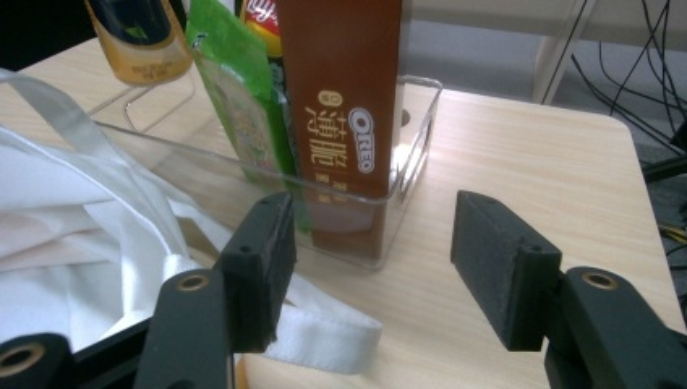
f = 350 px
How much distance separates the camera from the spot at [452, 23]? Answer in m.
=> It's 1.381 m away.
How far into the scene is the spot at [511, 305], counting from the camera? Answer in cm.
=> Somewhere near 7.4 cm.
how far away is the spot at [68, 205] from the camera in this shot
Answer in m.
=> About 0.226 m.
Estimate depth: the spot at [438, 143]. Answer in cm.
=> Approximately 36.4 cm.
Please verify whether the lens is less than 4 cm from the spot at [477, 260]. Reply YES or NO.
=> NO
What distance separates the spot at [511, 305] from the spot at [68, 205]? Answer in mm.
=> Approximately 262 mm.
